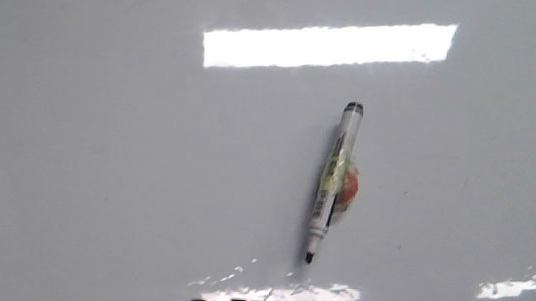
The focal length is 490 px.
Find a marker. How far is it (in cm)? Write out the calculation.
Position in the image: (334, 173)
Edge pixels: (307, 262), (355, 102)
Apparent size = sqrt((355 - 307)**2 + (262 - 102)**2) = 167 px
Real size ~ 13.3 cm
Depth = focal length * real size / apparent size = 490 * 13.3 / 167 = 39.0 cm
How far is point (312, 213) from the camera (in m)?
0.367
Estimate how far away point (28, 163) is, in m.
0.376
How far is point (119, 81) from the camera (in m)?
0.403
